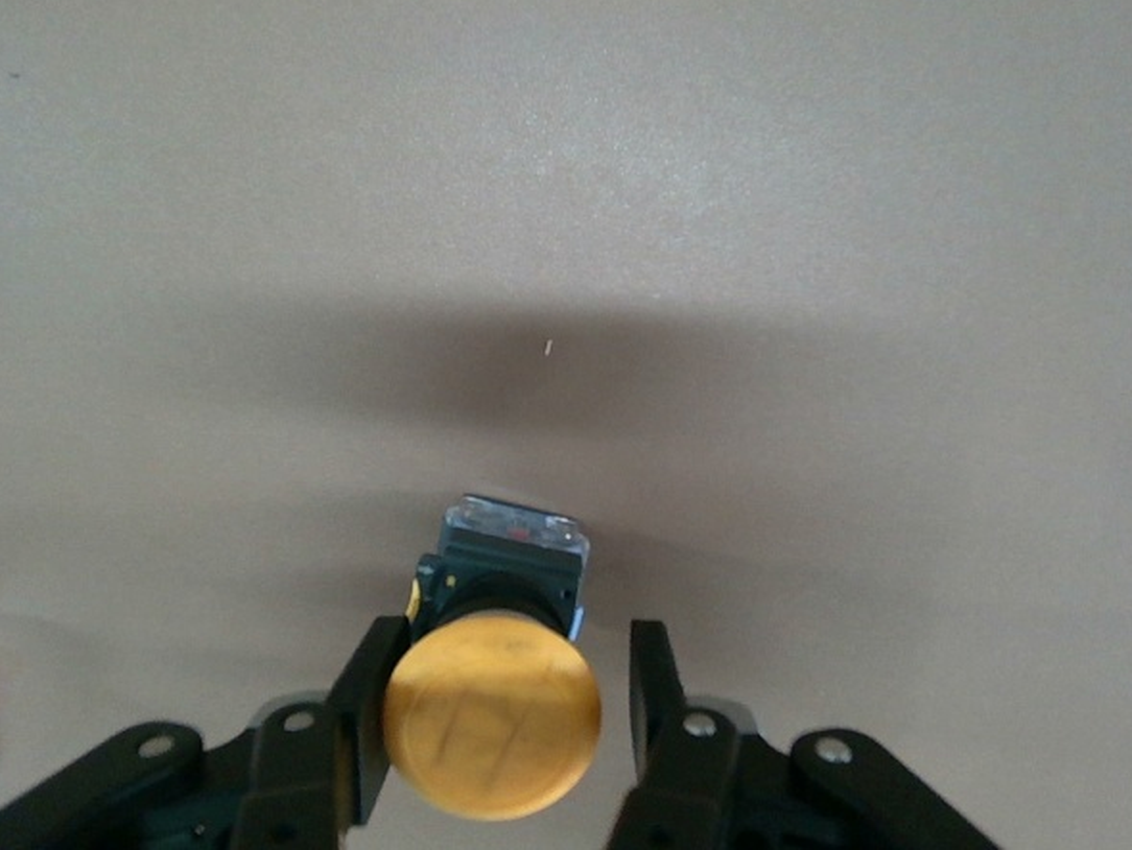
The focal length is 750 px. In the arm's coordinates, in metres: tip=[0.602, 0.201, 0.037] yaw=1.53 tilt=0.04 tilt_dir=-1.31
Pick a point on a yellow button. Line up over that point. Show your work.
Yellow button: pixel (494, 716)
Spot straight below the gripper: (523, 662)
Error right in the image ≈ -0.001 m
Error up in the image ≈ 0.009 m (as if seen from straight overhead; perspective puts the point's pixel below the landing spot)
Image right, in the arm's axes = (cos(yaw), sin(yaw)) = (cos(1.53), sin(1.53)) = (0.041, 0.999)
Image up, in the arm's axes = (-sin(yaw), cos(yaw)) = (-0.999, 0.041)
Move = error right × image right + error up × image up = -0.001 × (0.041, 0.999) + 0.009 × (-0.999, 0.041) = (-0.009, -0.001) m
New position = tip + move = (0.602, 0.201) + (-0.009, -0.001) = (0.593, 0.200) m
Distance to move = √((-0.009)² + (-0.001)²) = 0.009 m
Already lined up (within 0.02 m)? 0.009 < 0.02, so yes
